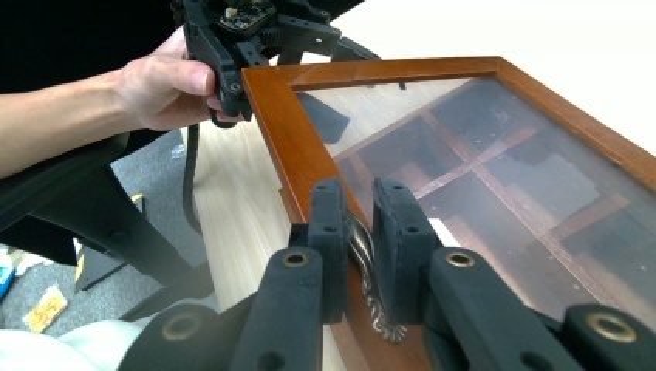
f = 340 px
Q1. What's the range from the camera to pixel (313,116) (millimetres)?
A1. Somewhere near 192 millimetres.

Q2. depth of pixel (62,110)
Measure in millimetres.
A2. 291 millimetres, roughly.

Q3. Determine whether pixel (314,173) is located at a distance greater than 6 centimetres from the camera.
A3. Yes

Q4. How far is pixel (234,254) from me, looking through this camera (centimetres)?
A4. That's 32.0 centimetres.

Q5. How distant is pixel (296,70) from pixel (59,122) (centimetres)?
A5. I get 23.3 centimetres.

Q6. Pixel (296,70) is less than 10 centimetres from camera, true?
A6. No

